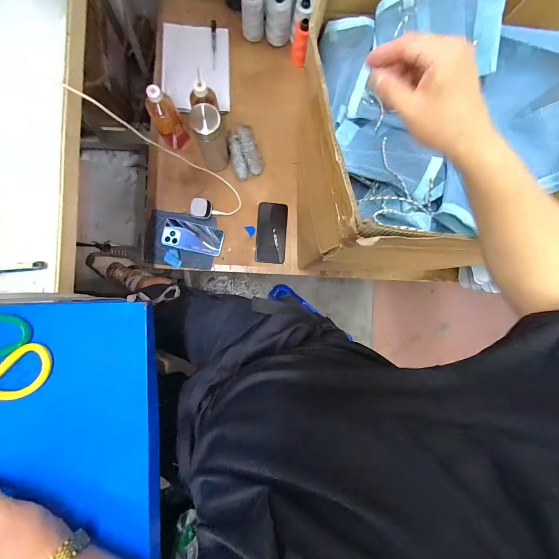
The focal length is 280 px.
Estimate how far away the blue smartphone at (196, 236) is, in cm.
80.2
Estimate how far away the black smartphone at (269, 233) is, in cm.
83.2
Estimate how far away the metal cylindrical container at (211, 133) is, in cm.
71.5
